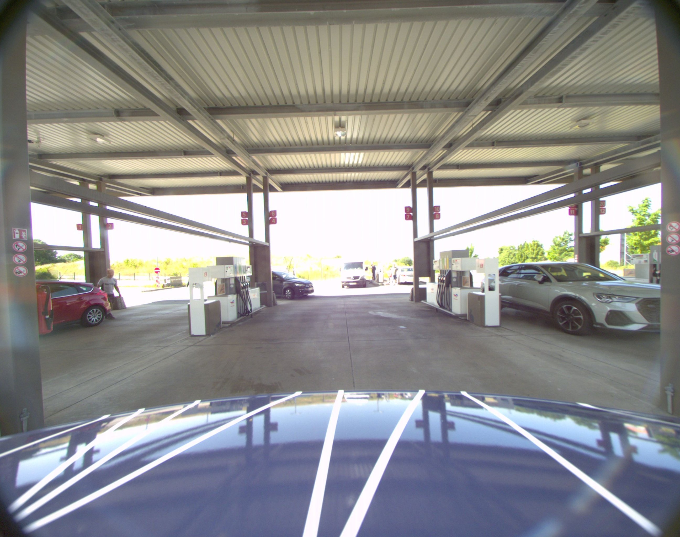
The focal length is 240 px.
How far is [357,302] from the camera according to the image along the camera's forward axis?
11506 mm

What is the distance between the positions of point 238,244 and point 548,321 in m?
8.29

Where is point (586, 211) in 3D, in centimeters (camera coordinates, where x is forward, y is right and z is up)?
(373, 384, 93)

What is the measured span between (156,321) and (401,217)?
395 inches

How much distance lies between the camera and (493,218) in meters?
4.70

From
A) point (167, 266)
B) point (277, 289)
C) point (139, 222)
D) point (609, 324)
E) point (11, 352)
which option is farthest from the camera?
point (167, 266)

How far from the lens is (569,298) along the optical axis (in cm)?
496

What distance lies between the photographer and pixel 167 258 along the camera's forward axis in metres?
52.1

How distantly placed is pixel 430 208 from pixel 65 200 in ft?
33.3

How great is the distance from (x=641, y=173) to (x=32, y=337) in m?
6.24

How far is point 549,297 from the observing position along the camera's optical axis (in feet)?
17.6

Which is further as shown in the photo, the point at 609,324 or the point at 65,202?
the point at 609,324

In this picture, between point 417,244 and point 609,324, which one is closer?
point 609,324

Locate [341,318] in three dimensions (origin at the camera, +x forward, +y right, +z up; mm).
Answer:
(8039, 16, -1590)

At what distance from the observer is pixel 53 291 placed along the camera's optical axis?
6441 millimetres

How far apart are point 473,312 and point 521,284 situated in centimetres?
167

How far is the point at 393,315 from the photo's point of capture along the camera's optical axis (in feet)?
27.2

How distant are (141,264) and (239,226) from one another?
55678 millimetres

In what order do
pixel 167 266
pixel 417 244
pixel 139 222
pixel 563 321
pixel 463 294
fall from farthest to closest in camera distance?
pixel 167 266, pixel 417 244, pixel 463 294, pixel 563 321, pixel 139 222

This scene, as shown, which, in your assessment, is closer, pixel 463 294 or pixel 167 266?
pixel 463 294

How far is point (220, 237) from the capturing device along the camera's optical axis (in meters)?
6.08

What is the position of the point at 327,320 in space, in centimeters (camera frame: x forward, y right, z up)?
(784, -47, -160)

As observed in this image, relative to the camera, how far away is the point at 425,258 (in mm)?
10289
